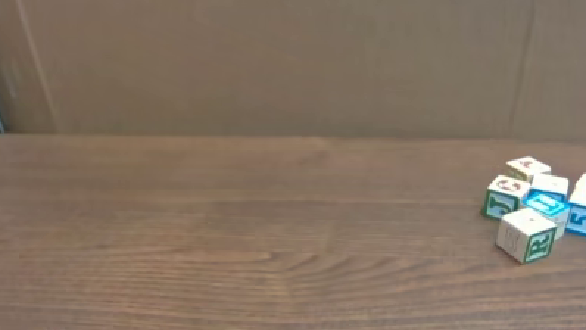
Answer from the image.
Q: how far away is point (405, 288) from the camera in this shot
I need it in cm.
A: approximately 36.1 cm
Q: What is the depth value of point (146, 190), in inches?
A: approximately 20.6 in
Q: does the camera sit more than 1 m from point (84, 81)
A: no
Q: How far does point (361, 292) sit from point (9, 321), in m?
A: approximately 0.265 m
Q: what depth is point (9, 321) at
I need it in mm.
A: approximately 353 mm
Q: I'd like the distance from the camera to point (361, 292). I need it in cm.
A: approximately 35.9 cm
